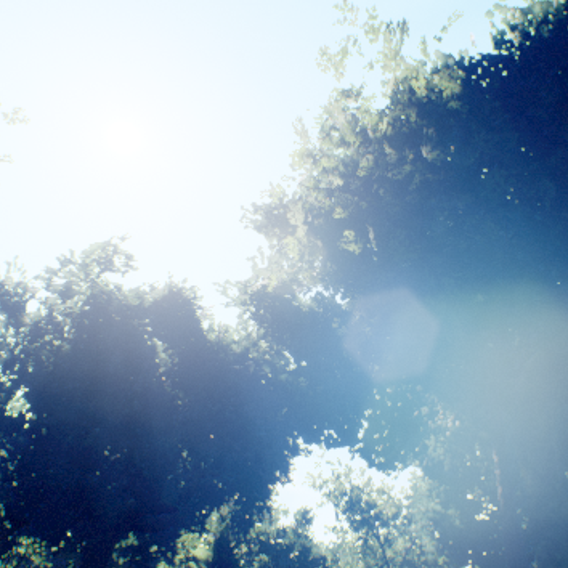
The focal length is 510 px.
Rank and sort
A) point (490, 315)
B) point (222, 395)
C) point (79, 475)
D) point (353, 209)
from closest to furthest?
1. point (490, 315)
2. point (353, 209)
3. point (222, 395)
4. point (79, 475)

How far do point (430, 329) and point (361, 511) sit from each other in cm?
4207

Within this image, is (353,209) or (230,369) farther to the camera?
(230,369)

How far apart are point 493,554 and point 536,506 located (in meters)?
15.8

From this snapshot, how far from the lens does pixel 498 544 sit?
34413mm

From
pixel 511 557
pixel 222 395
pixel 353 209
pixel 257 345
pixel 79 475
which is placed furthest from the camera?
pixel 79 475

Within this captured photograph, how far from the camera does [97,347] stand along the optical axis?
35180 millimetres

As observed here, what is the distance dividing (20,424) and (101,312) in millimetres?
8998

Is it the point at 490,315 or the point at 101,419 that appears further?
the point at 101,419

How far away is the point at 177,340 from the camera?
112ft

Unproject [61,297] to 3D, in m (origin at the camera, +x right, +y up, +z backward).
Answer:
(-15.86, -1.09, -39.04)

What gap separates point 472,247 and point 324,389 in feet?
37.1

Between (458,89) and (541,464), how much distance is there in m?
17.3

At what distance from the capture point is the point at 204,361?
3438 centimetres

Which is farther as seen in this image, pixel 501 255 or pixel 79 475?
pixel 79 475

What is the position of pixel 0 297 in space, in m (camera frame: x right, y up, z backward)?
(-20.00, -1.08, -39.00)

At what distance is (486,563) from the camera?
3247cm

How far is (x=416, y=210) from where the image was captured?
84.5ft

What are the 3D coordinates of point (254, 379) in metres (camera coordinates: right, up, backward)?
(-1.78, -6.36, -34.00)

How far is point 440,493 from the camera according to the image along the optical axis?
37.9 meters

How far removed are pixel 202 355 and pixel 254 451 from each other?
832cm

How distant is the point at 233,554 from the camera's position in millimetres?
65159

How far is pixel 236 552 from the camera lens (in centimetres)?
6587
